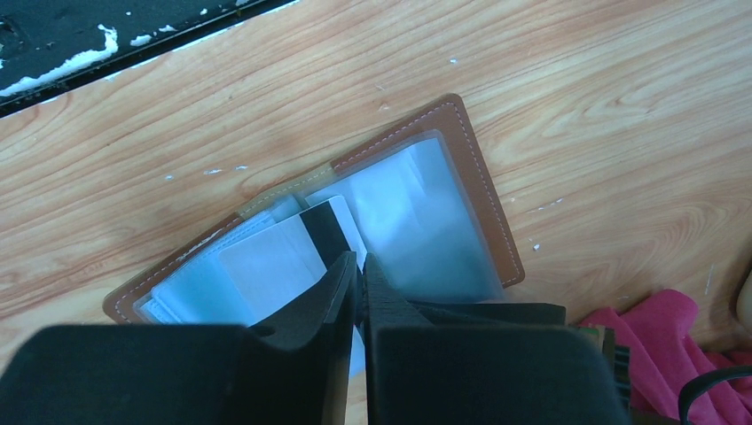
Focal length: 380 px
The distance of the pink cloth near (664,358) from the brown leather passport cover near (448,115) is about seventeen centimetres.
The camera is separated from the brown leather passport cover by fifteen centimetres.
